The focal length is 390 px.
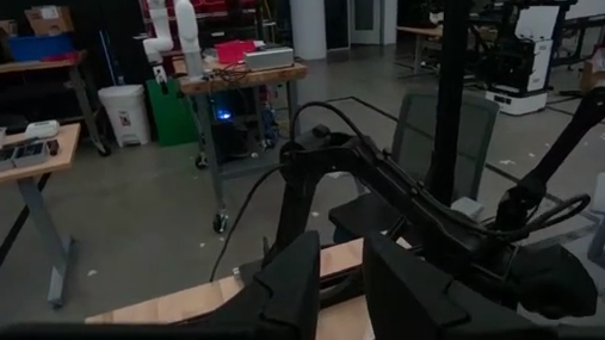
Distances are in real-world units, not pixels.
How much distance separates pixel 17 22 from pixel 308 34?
397.7 cm

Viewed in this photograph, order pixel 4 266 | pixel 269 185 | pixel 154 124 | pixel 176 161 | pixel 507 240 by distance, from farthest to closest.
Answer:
1. pixel 154 124
2. pixel 176 161
3. pixel 269 185
4. pixel 4 266
5. pixel 507 240

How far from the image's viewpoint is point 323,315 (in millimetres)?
784

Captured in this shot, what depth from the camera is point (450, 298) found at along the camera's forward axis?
0.214 ft

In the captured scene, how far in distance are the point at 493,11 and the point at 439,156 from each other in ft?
14.969

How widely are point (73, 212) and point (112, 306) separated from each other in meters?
1.387

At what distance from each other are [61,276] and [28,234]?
0.877 meters

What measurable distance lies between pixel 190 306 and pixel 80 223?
2629 millimetres

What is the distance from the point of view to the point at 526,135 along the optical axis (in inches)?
155.14

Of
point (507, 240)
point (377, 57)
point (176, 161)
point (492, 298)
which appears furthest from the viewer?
point (377, 57)

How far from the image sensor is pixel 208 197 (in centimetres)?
323.3

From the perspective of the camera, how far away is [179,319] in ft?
2.638

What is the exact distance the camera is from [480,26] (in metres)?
4.678

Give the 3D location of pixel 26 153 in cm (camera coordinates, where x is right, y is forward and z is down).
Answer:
(-139.7, 198.1, -8.3)

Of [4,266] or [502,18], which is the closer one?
[4,266]

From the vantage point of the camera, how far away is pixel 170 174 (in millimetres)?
3747

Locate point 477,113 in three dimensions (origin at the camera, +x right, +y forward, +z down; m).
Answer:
(0.726, 1.582, -0.231)

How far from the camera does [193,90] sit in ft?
7.691

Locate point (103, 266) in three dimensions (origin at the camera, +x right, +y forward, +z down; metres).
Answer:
(-1.284, 2.487, 0.625)

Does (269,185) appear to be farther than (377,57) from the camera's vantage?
No

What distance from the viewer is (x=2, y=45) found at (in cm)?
411.0

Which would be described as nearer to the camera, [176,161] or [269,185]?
[269,185]

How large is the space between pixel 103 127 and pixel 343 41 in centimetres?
433.8
